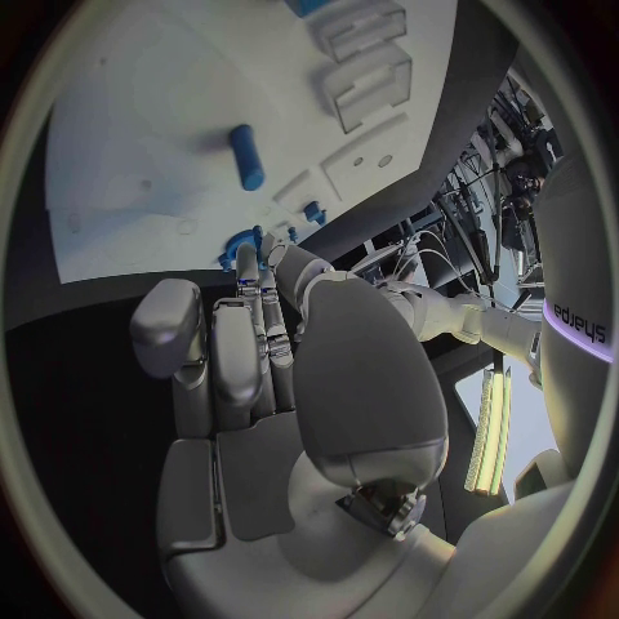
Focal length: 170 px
Q1. how far away is the peg located at (246, 155) from the camera in this shot
A) 4 inches
B) 2 inches
A1. A

Q2. Need depth of pixel (316, 168) from the camera.
A) 4 inches
B) 7 inches
A2. B

Q3. Find the real distance, not the image one, between the peg located at (246, 155) and pixel (301, 146).
A) 1 inch
B) 3 inches
A3. B

Q4. how far is pixel (433, 280) from pixel (312, 243) in real life
A) 55 inches
B) 8 inches
C) 29 inches
D) 16 inches
A4. A

Q5. Quick one: pixel (457, 321) or pixel (344, 147), which is farther out from the camera?
A) pixel (457, 321)
B) pixel (344, 147)
A5. A

Q6. Which one is closer to the lens, pixel (433, 280) or pixel (301, 146), in this image?
A) pixel (433, 280)
B) pixel (301, 146)
A6. B

Q7. Tell me the distance between the camera and pixel (312, 243).
A) 8 inches
B) 16 inches
A7. B

Q8. Could you tell me how far apart pixel (382, 218) and pixel (316, 168) really are?
A) 5 inches
B) 9 inches
C) 15 inches
D) 25 inches
A8. C

